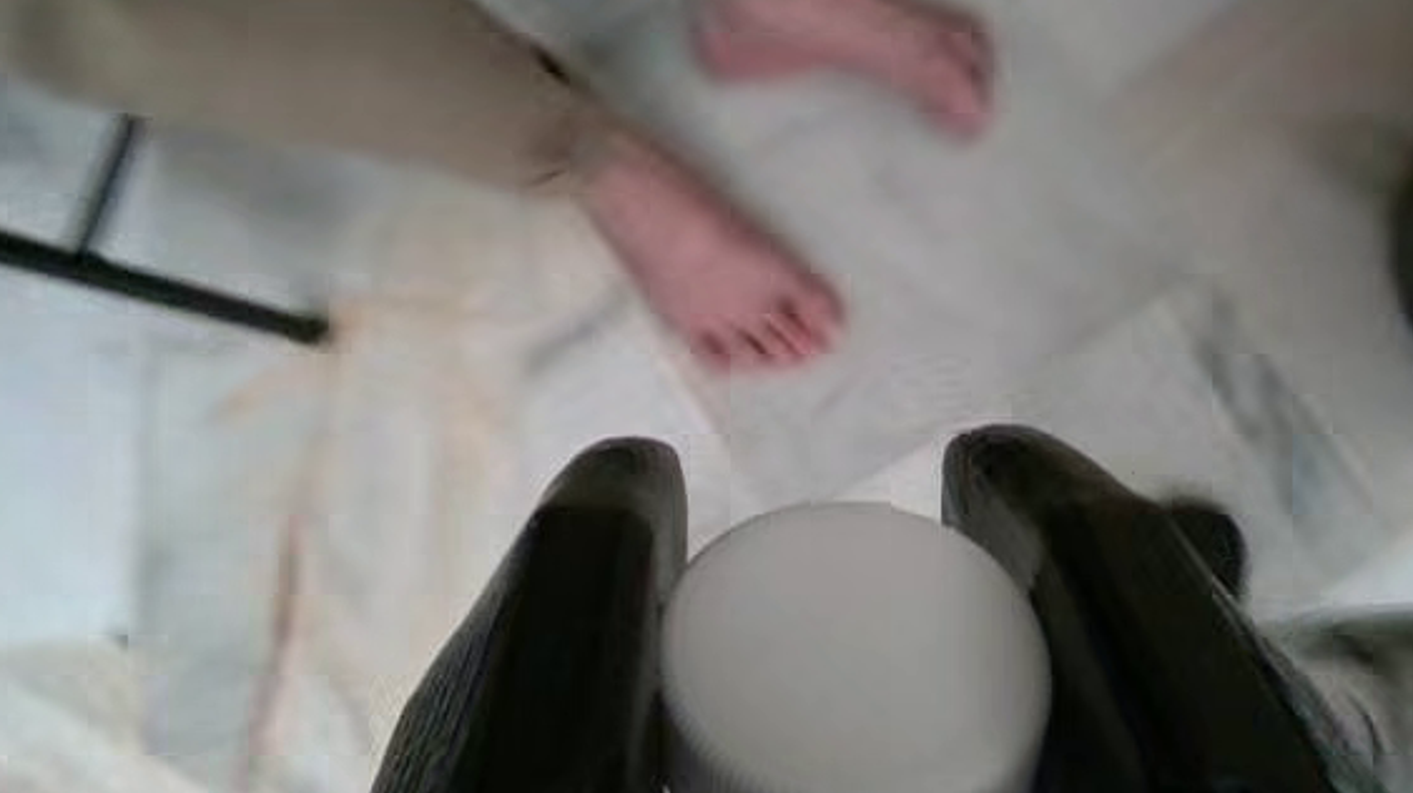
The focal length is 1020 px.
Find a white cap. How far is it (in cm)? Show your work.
Location: (857, 658)
Opposite edges: (668, 716), (1045, 716)
Apparent size = 1045 - 668 = 377 px
True size ≈ 2.6 cm
Depth = focal length · true size / apparent size = 1020 · 2.6 / 377 = 7.0 cm
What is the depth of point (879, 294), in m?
0.677
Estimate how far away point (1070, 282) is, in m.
0.652
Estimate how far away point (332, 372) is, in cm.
77.3
